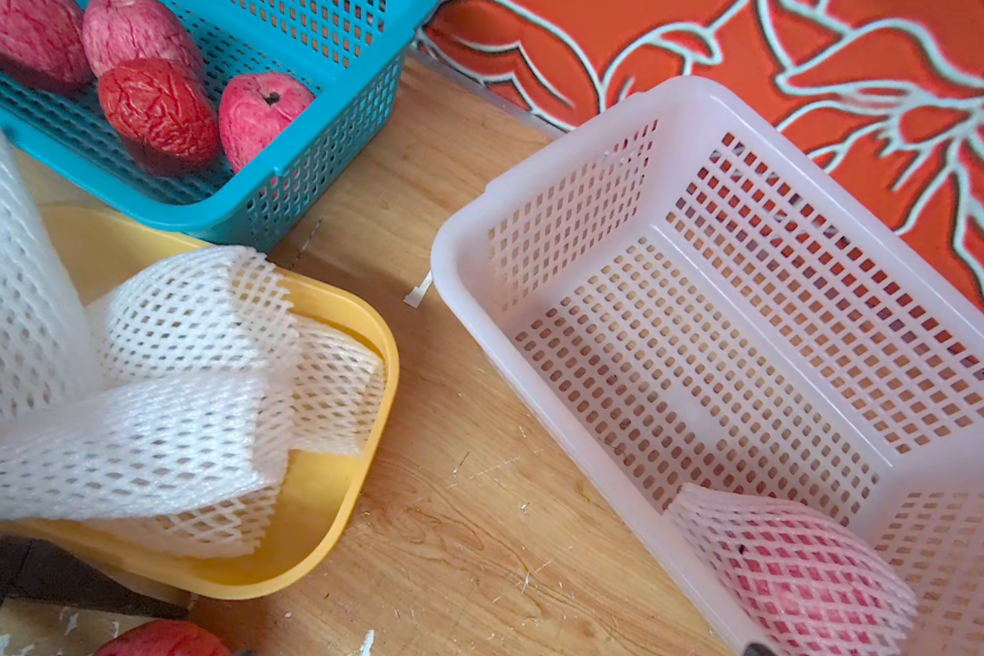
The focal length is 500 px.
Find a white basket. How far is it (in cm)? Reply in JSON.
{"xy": [723, 334], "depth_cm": 40.2}
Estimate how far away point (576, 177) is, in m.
0.325
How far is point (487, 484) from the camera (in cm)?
33.6
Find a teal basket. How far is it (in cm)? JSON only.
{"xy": [318, 19], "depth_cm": 41.1}
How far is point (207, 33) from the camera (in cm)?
43.9
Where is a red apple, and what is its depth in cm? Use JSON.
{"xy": [264, 99], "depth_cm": 33.2}
